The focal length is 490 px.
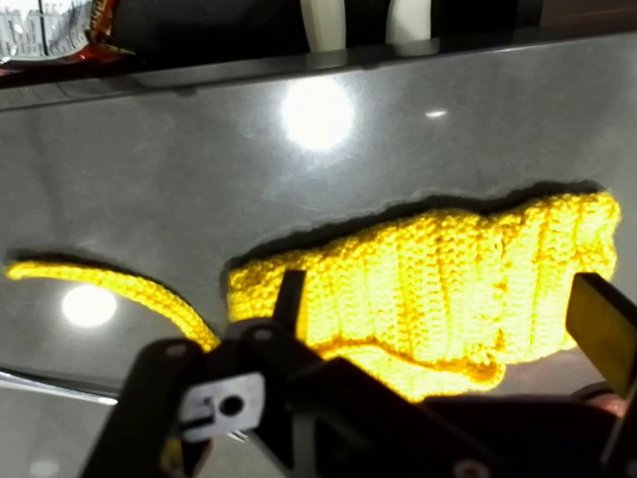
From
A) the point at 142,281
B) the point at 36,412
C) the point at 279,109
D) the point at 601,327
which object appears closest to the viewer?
the point at 601,327

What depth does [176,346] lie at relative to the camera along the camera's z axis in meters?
0.108

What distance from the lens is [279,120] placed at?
0.260 meters

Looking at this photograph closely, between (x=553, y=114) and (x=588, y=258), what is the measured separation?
10.0 cm

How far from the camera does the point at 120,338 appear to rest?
30.7cm

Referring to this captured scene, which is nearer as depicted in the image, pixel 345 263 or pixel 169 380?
pixel 169 380

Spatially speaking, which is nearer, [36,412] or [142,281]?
[142,281]

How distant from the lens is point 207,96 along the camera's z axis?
24.8cm

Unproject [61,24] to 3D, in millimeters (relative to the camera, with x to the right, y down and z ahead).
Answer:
(-159, -133, 314)

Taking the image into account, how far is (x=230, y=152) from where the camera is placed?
0.264 m

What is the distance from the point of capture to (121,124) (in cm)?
24.7

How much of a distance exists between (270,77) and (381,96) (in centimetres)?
6.0

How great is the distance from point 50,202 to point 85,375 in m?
0.120

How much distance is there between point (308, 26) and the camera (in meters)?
0.336

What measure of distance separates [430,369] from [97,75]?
0.968 ft

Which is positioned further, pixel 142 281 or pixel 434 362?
pixel 434 362

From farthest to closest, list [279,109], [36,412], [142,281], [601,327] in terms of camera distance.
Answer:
[36,412] > [142,281] > [279,109] > [601,327]

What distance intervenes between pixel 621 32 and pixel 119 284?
12.72 inches

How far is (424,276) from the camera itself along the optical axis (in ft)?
0.974

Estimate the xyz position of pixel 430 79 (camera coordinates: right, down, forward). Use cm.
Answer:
(6.2, -8.8, 26.5)

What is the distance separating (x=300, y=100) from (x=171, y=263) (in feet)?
0.395

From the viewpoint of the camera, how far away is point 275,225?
29.1 cm

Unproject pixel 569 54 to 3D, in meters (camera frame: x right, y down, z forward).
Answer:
(0.145, -0.106, 0.272)
